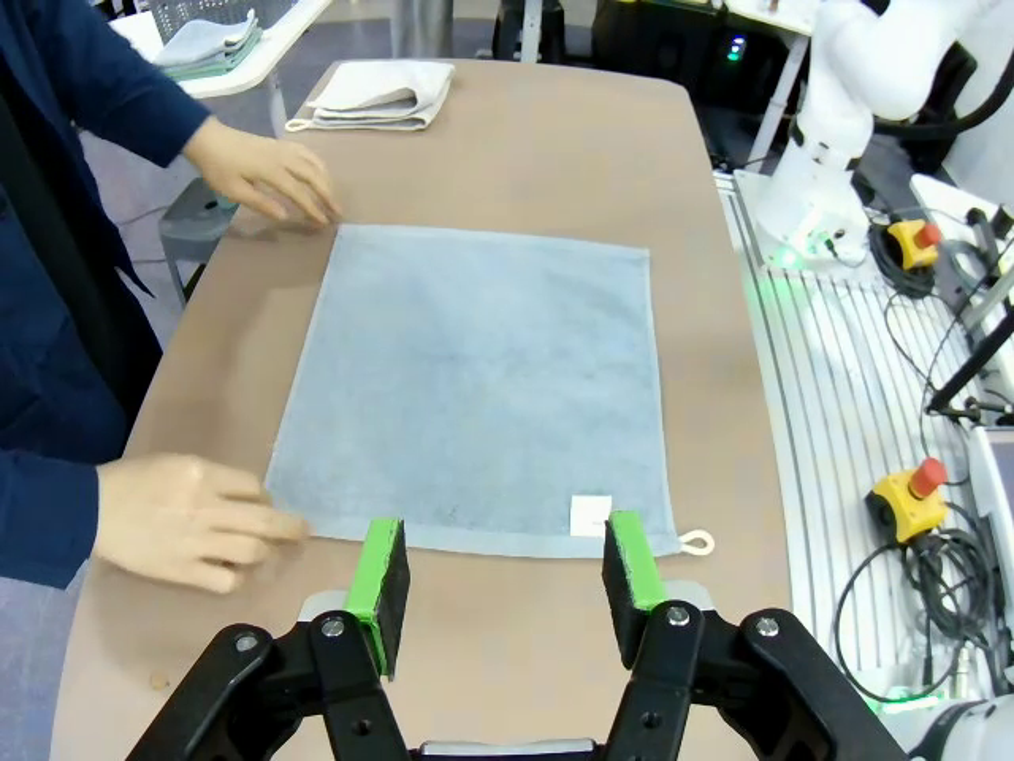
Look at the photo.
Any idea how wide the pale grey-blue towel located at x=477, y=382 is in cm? roughly 33.1 cm
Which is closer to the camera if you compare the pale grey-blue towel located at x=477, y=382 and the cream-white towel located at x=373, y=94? the pale grey-blue towel
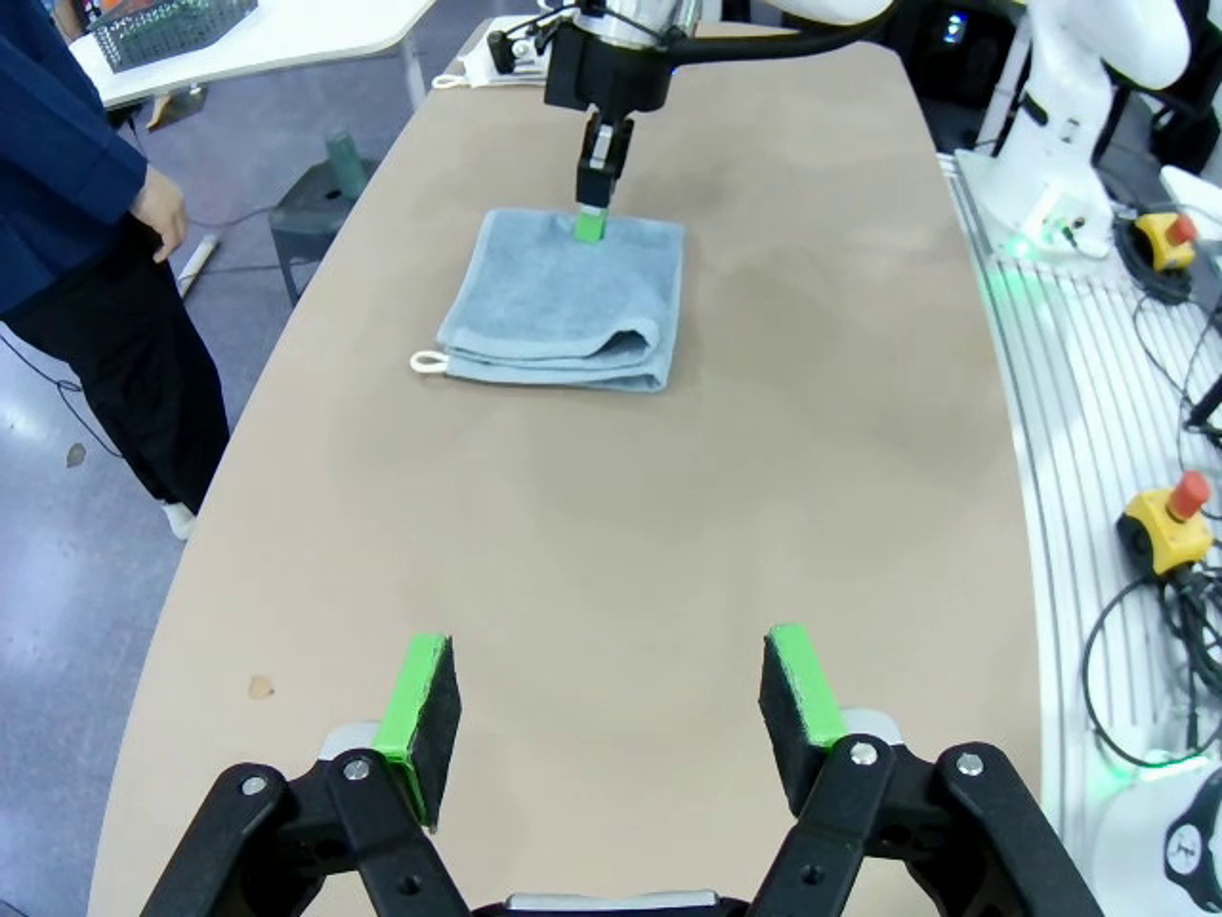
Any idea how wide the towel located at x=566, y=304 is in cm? roughly 18.1 cm
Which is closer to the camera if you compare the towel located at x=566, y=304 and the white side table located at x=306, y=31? the towel
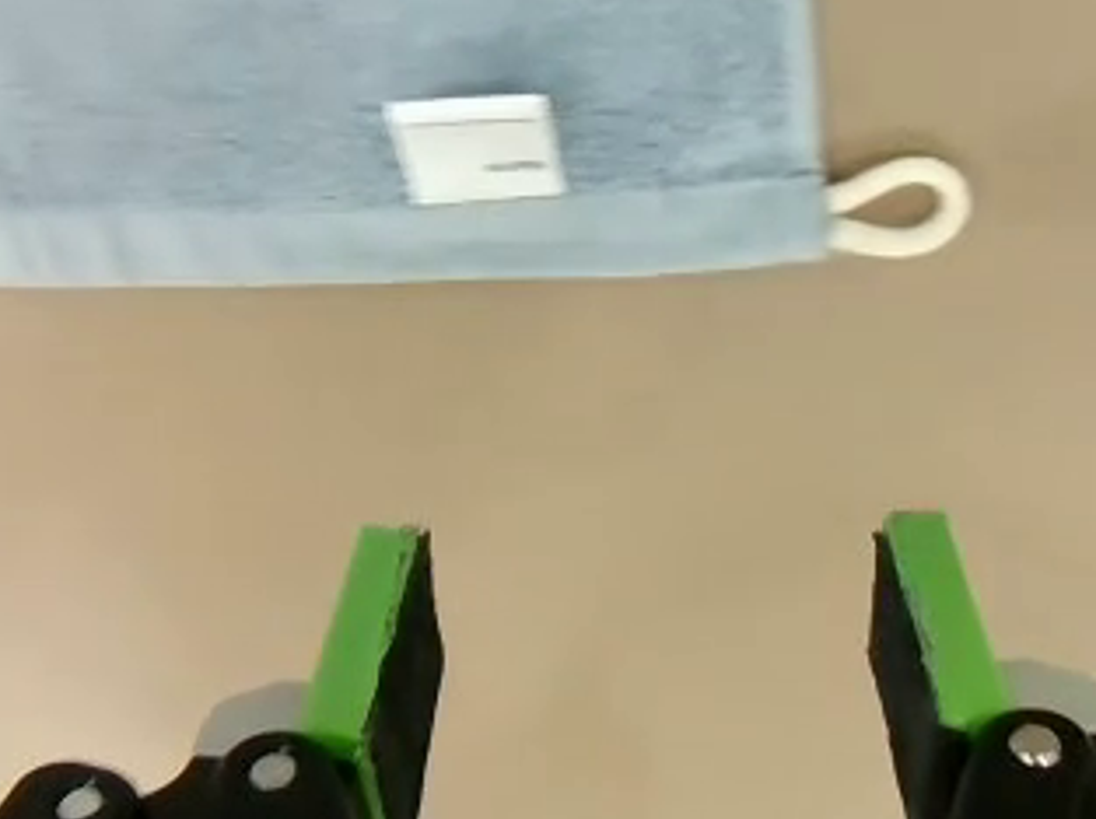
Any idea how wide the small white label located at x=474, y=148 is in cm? roughly 2.2 cm
